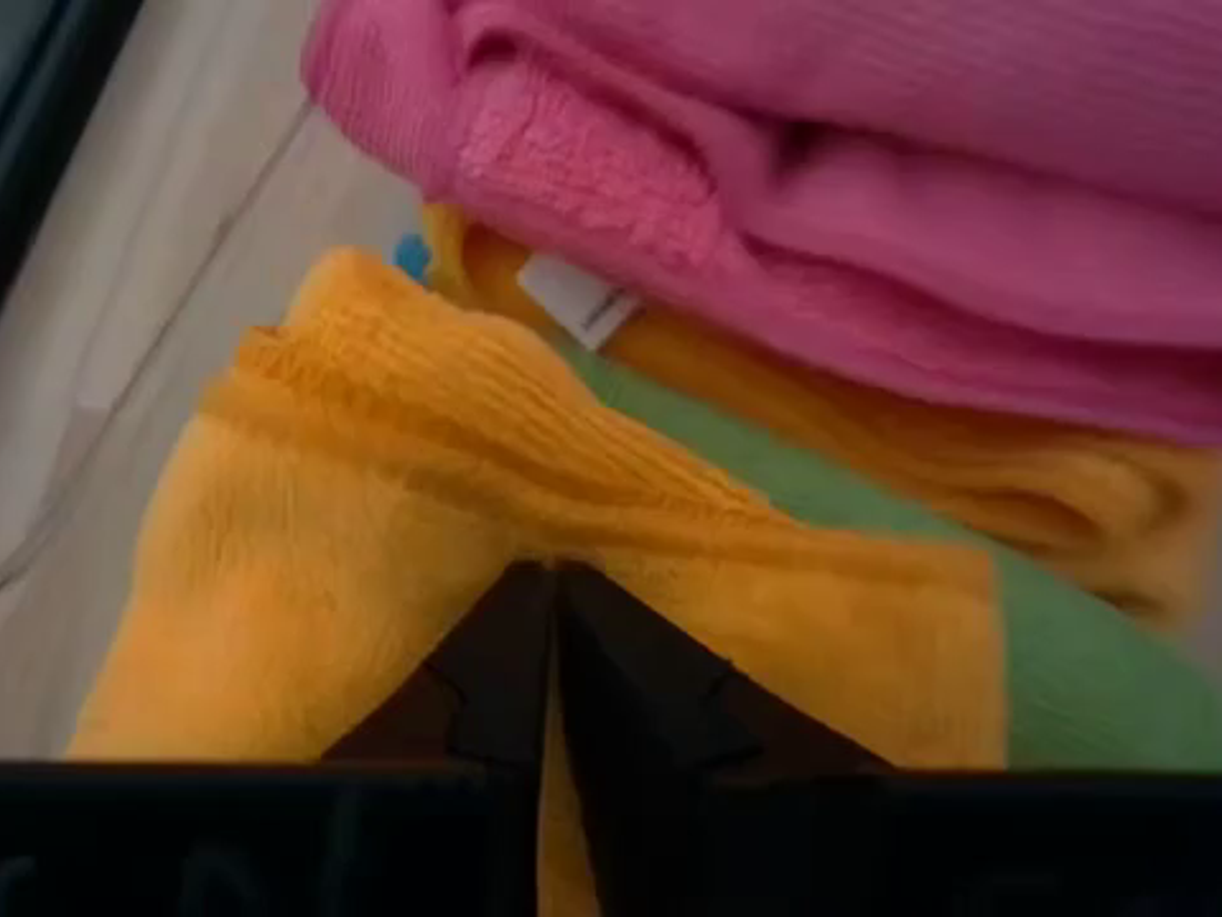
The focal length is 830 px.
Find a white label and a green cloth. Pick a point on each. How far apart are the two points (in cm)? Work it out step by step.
White label: pixel (581, 301), depth ≈ 14.1 cm
Green cloth: pixel (1113, 704), depth ≈ 10.6 cm
Offset in the image plane ≈ 8.9 cm
Depth offset = 14.1 - 10.6 = 3.5 cm
Total distance = √(offset in the image plane² + depth offset²) = √(8.9² + 3.5²) = 9.6 cm
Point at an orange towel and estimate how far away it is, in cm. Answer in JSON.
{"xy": [1098, 497], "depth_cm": 12.6}
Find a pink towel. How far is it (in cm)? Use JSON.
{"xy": [724, 207], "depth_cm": 13.0}
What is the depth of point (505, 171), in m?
0.130
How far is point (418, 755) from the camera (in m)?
0.060
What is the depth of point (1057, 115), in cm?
10.9
